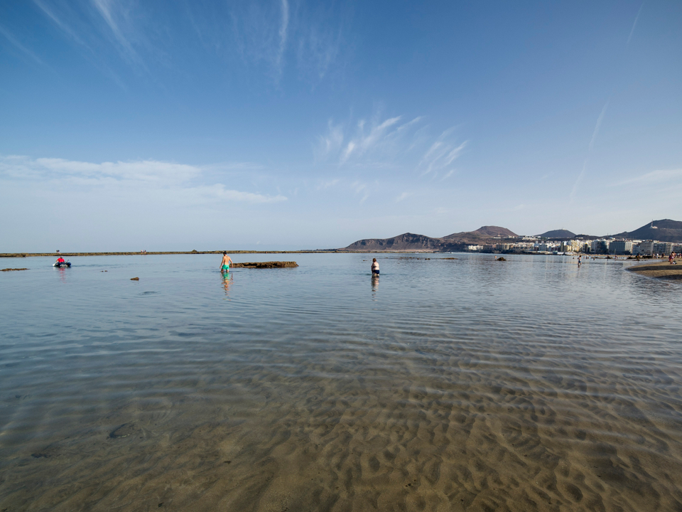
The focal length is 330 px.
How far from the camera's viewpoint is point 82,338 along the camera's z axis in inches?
447

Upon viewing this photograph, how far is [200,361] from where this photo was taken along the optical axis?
28.7 ft

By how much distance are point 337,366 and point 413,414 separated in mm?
2776

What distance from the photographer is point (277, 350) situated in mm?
9572

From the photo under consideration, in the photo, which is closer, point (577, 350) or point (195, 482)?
point (195, 482)

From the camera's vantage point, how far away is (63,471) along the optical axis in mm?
4460

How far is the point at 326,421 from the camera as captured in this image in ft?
18.5

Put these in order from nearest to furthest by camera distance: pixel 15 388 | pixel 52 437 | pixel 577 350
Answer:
pixel 52 437 < pixel 15 388 < pixel 577 350

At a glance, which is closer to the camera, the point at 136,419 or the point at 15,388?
the point at 136,419

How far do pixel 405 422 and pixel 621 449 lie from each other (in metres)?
3.12

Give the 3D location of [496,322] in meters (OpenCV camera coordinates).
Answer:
(6.18, 2.69, 13.00)

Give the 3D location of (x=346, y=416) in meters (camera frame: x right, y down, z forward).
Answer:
(0.10, 2.84, 5.82)

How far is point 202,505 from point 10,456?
336 centimetres

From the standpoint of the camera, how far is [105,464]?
4.60 meters

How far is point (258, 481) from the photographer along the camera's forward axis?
4.18 m

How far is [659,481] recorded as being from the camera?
13.3 feet

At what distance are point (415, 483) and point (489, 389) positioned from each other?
3425 millimetres

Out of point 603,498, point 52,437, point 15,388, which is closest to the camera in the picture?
point 603,498

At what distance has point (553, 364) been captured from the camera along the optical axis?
8261 mm

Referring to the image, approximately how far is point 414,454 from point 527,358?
563 cm

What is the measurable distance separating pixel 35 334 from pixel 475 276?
3685 cm

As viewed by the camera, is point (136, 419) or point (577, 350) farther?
point (577, 350)

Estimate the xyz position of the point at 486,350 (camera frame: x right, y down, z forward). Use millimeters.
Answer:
(4193, 2745, 9418)
